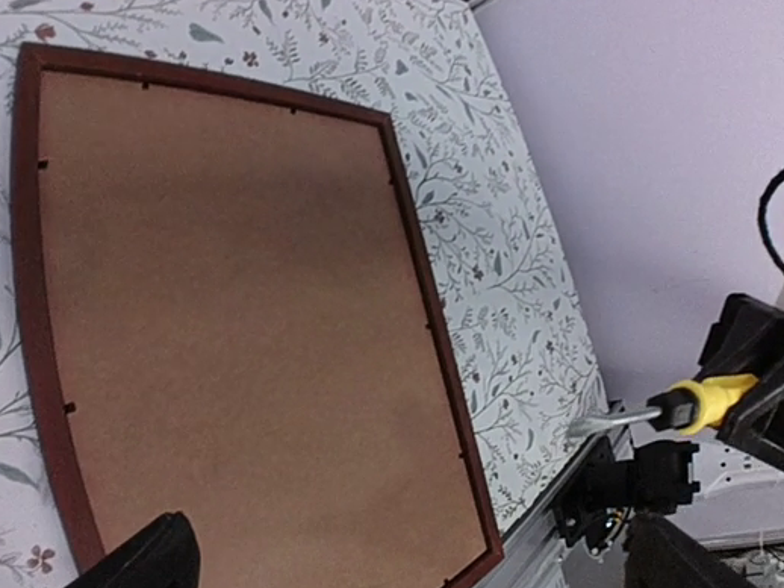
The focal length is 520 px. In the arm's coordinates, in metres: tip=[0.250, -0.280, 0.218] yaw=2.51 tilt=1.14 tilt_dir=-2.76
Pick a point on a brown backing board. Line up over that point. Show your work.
Brown backing board: at (220, 258)
Going straight down, the gripper lands at: (108, 502)
Error right in the picture ≈ 0.046 m
Error up in the picture ≈ 0.155 m
Picture right, in the arm's axes = (cos(yaw), sin(yaw)) = (cos(2.51), sin(2.51)) = (-0.807, 0.590)
Picture up, in the arm's axes = (-sin(yaw), cos(yaw)) = (-0.590, -0.807)
Move = error right × picture right + error up × picture up = 0.046 × (-0.807, 0.590) + 0.155 × (-0.590, -0.807) = (-0.129, -0.098) m
New position = tip + move = (0.250, -0.280) + (-0.129, -0.098) = (0.121, -0.378) m
Length of the move = √((-0.129)² + (-0.098)²) = 0.162 m
Lined up to begin with (within 0.02 m)? 0.162 ≥ 0.02, so no
